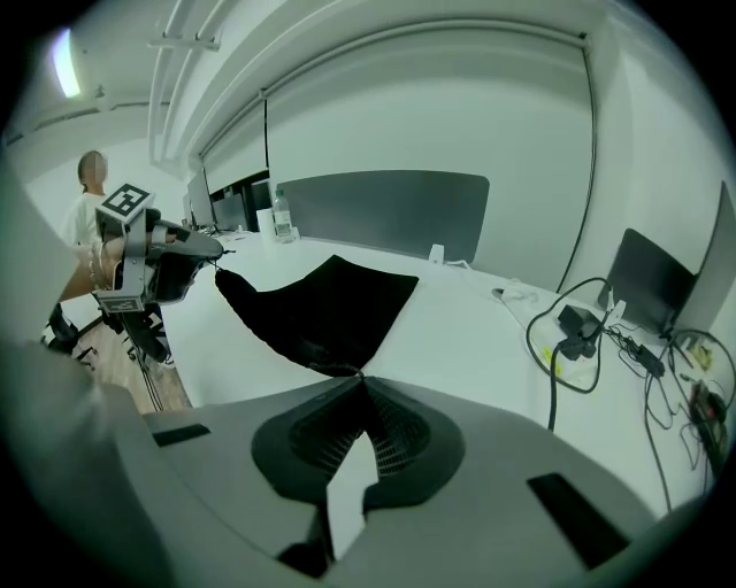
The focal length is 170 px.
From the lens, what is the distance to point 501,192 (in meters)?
0.491

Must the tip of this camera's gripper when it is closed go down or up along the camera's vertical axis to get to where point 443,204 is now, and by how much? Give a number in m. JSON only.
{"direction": "up", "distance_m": 0.285}

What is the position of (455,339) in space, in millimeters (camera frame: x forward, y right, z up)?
(251, 136, -72)

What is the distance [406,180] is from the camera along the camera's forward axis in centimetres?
42.2

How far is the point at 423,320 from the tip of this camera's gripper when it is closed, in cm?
20.9

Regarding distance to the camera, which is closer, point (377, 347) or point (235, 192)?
point (377, 347)

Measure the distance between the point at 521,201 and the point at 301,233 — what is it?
2.902 feet

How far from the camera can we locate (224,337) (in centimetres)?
24.9

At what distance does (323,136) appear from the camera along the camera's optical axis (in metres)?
0.703

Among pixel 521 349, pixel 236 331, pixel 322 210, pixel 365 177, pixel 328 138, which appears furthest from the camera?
pixel 328 138

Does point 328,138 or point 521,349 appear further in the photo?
point 328,138

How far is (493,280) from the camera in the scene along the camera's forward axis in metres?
0.409

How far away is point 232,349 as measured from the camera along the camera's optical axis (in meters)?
0.230

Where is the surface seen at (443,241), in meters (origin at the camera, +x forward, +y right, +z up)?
(0.458, 0.210, 0.145)

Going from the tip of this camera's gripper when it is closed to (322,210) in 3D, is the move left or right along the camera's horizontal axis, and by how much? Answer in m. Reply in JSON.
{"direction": "left", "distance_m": 0.164}

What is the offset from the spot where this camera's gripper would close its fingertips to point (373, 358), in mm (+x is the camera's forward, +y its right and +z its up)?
(122, 13, -36)

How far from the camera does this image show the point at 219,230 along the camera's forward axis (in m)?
1.146

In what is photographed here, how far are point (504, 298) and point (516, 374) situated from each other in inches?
7.63

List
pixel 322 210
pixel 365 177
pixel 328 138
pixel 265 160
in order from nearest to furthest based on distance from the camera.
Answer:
1. pixel 365 177
2. pixel 322 210
3. pixel 328 138
4. pixel 265 160

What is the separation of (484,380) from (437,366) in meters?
0.066

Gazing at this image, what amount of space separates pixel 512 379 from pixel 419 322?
0.165 metres

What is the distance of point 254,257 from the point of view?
560mm

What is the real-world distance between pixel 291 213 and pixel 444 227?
24.40 inches

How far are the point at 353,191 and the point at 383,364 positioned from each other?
51.5 centimetres

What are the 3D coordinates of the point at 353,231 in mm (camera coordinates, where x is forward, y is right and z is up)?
(586, -52, 216)

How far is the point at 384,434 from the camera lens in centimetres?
8.2
